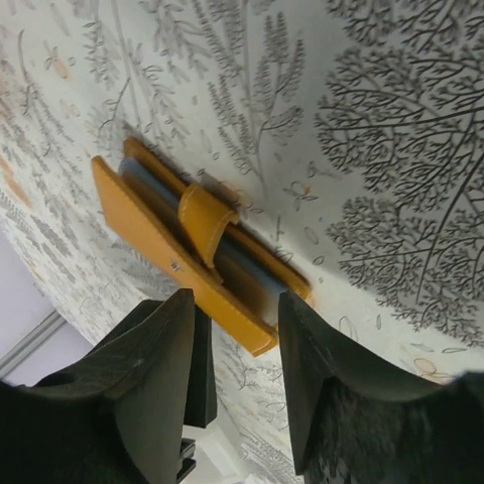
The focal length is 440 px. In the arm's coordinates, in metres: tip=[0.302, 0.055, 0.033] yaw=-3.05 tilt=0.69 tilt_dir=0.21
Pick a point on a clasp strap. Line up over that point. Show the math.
Clasp strap: pixel (205, 217)
Spot straight below the gripper: (290, 241)
Error right in the picture ≈ -0.030 m
Error up in the picture ≈ 0.006 m
Picture right, in the arm's axes = (cos(yaw), sin(yaw)) = (cos(-3.05), sin(-3.05)) = (-0.996, -0.091)
Picture up, in the arm's axes = (-sin(yaw), cos(yaw)) = (0.091, -0.996)
Move = error right × picture right + error up × picture up = -0.030 × (-0.996, -0.091) + 0.006 × (0.091, -0.996) = (0.030, -0.003) m
Goal = tip + move = (0.302, 0.055) + (0.030, -0.003) = (0.332, 0.052) m
Length of the move = √(0.030² + (-0.003)²) = 0.030 m
Lined up before the move (within 0.02 m)? 0.030 ≥ 0.02, so no
